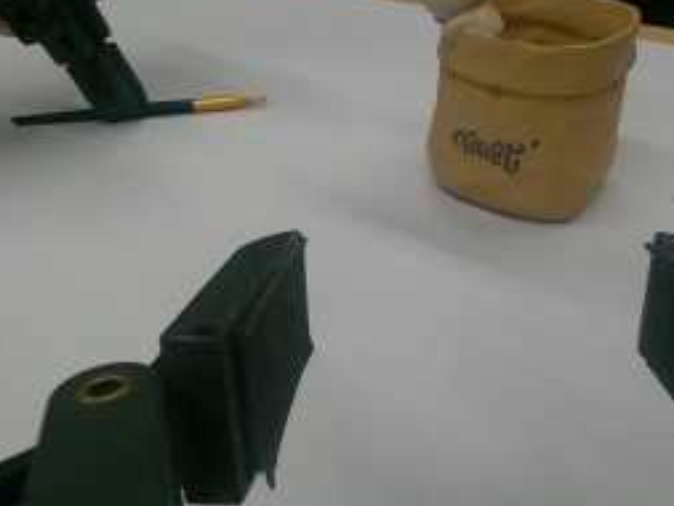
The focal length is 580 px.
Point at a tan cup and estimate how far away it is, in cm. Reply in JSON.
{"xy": [523, 145], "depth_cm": 22.5}
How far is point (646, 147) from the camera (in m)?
0.296
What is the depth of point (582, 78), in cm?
20.7
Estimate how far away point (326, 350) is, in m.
0.200
